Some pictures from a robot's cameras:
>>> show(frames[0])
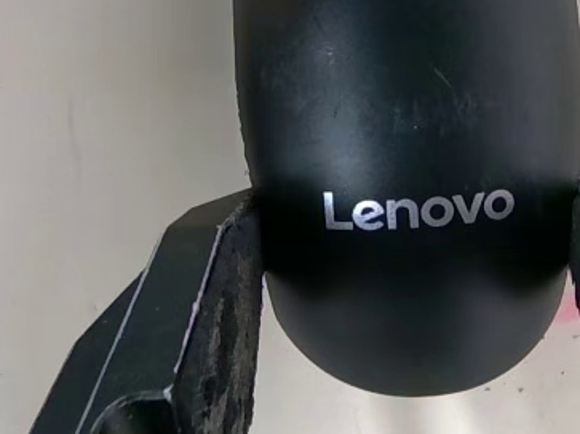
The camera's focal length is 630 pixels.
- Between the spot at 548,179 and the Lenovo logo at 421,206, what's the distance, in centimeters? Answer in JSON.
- {"estimate_cm": 1.9}
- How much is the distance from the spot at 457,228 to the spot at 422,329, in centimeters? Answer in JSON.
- {"estimate_cm": 1.5}
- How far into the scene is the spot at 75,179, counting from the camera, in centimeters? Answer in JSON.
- {"estimate_cm": 13.5}
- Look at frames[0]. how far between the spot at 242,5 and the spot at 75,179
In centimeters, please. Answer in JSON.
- {"estimate_cm": 5.8}
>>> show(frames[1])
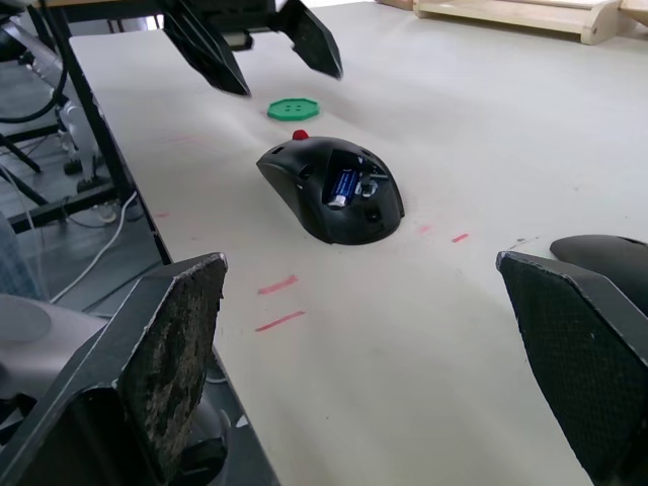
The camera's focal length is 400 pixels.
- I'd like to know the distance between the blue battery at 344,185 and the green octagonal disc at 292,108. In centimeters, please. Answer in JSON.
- {"estimate_cm": 18.8}
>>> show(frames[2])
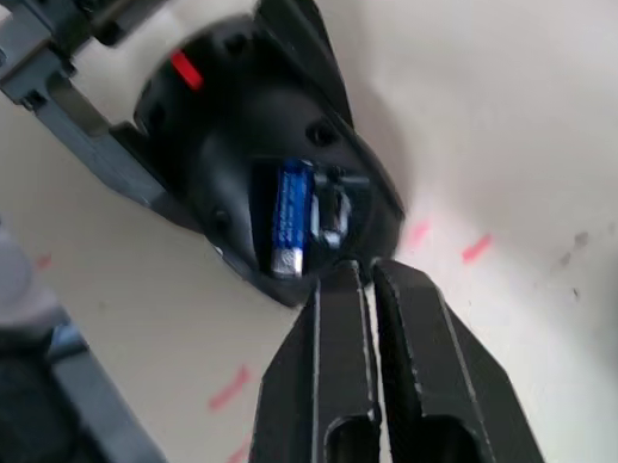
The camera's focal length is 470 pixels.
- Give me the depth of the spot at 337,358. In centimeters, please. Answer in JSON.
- {"estimate_cm": 6.5}
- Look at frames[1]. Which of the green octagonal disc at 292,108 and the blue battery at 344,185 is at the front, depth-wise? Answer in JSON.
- {"estimate": "blue battery"}
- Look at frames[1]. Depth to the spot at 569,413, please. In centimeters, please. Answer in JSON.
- {"estimate_cm": 7.4}
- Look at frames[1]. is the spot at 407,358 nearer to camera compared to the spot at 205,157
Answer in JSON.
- {"estimate": true}
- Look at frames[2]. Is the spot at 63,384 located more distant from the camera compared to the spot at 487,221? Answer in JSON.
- {"estimate": true}
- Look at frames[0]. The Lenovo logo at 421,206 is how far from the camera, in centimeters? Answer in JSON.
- {"estimate_cm": 8.4}
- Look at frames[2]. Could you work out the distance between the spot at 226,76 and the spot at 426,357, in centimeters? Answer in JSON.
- {"estimate_cm": 13.0}
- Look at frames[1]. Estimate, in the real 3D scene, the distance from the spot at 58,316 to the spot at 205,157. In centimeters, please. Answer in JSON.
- {"estimate_cm": 24.4}
